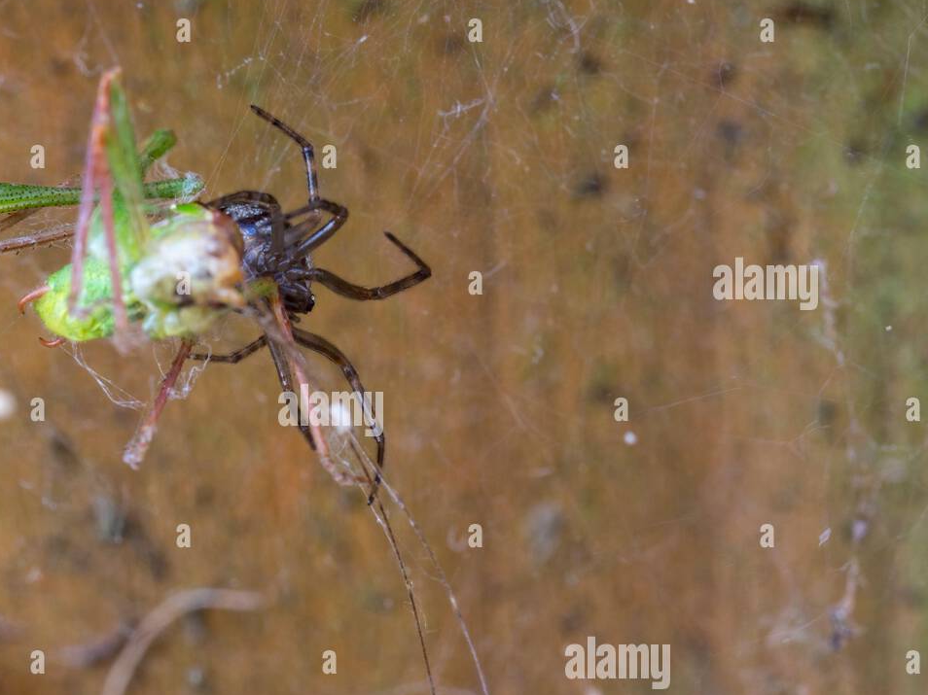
I'd like to know the width of the dark brown spider. Report lengths in centimetres.
Answer:
1.3 centimetres.
Please tell me how long the dark brown spider is.
[a] 7.5 centimetres [b] 4.1 centimetres [c] 2.2 centimetres [d] 1.2 centimetres
Answer:
[c] 2.2 centimetres
Who's farther from the camera here, the dried twig at pixel (158, 627) or the dark brown spider?
[a] the dark brown spider [b] the dried twig
Answer:
[b] the dried twig
